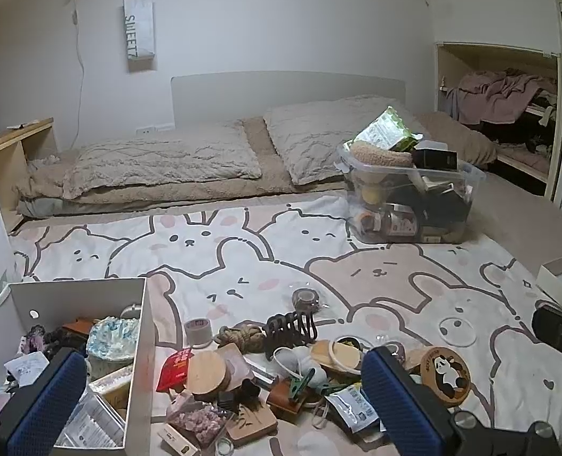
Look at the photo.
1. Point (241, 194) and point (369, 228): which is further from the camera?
It's point (241, 194).
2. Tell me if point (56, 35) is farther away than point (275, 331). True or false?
True
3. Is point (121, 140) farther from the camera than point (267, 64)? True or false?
False
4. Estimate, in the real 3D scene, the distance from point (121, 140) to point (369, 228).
Somewhere around 91.0 centimetres.
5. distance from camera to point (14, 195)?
I'd estimate 86.7 centimetres.
